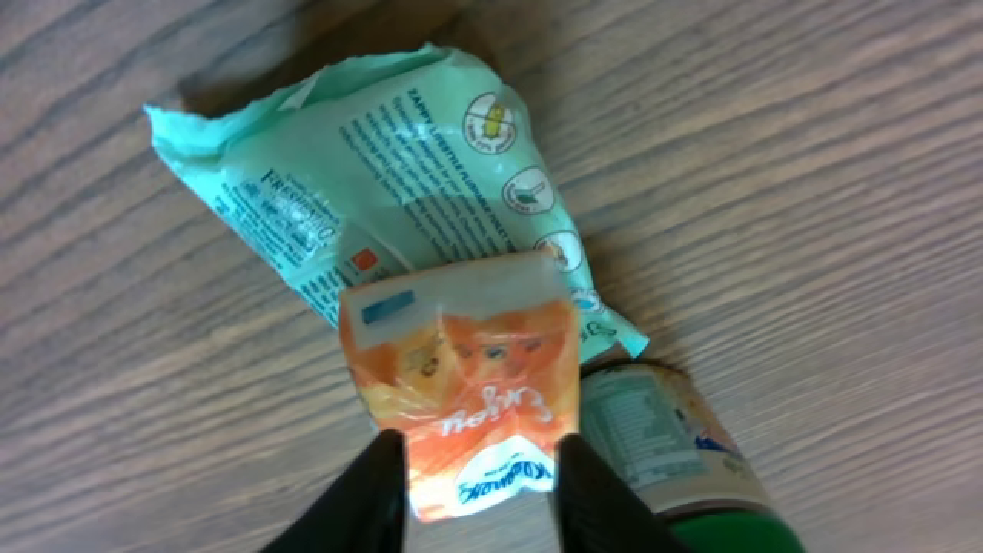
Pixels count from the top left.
How far away along the pointing direction is the packet at (x=458, y=331) from the gripper fingertips in millimeters? Roughly is fine.
Answer: 22 mm
The packet at (x=458, y=331) - up or down from the gripper's centerline in the wrist image?
Answer: up
Estimate the left/right move needed to align the gripper with the packet at (x=458, y=331). Answer in millimeters. Roughly is fine.
Answer: left: 6 mm
